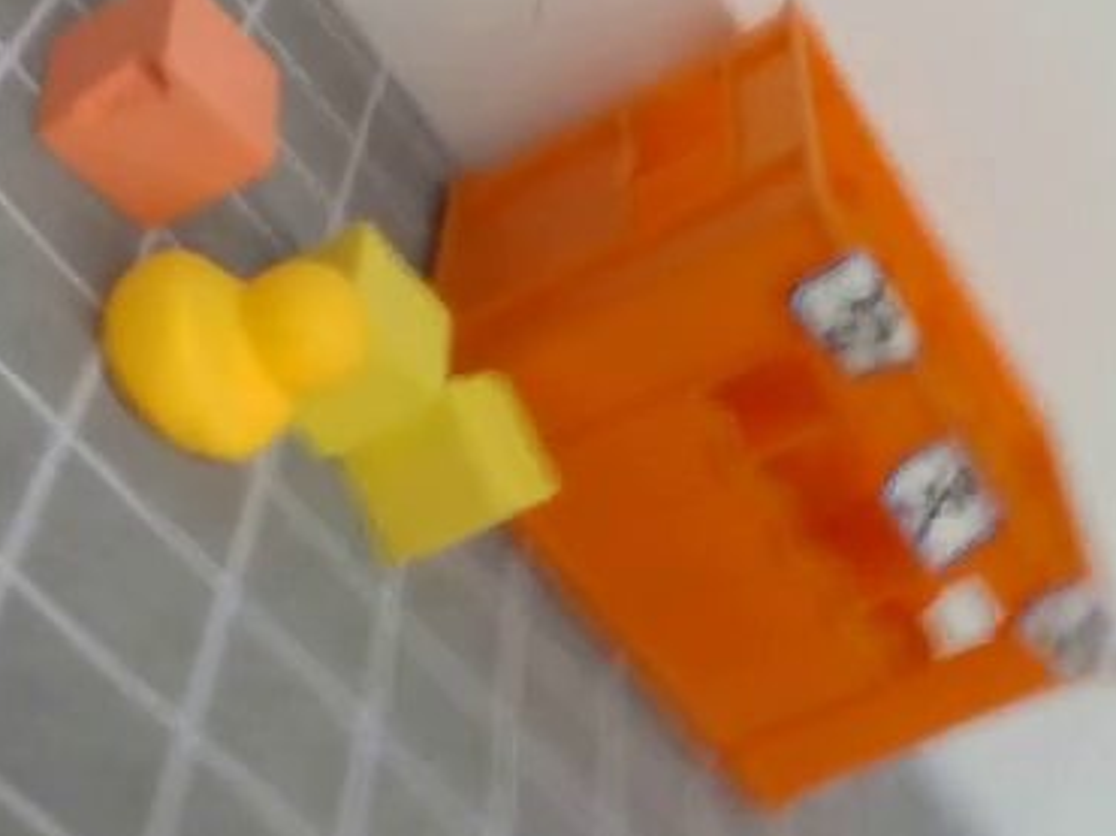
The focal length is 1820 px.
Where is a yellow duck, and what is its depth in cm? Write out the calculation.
Pixel: (215, 354)
Edges: (136, 412), (311, 259)
Size in the image = √((311 - 136)² + (412 - 259)²) = 232 px
Real size ≈ 5.2 cm
Depth = focal length × real size / size in the image = 1820 × 5.2 / 232 = 40.8 cm
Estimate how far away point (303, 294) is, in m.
0.404
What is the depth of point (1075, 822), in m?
0.798
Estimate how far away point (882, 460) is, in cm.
50.9
